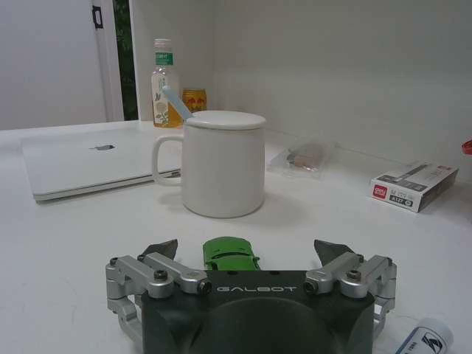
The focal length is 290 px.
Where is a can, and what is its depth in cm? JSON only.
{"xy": [193, 99], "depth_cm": 74.4}
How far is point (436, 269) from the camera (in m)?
0.229
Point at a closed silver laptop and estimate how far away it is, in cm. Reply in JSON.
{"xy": [89, 158], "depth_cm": 43.6}
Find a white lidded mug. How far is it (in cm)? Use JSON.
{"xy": [223, 164], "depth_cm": 27.7}
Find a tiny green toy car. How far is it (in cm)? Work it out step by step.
Position in the image: (230, 254)
Edge pixels: (203, 254), (254, 254)
Size in the image = 254 − 203 = 51 px
True size ≈ 3.7 cm
Depth = focal length × true size / size in the image = 290 × 3.7 / 51 = 21.0 cm
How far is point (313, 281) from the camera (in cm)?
12.0
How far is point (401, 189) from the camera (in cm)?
32.7
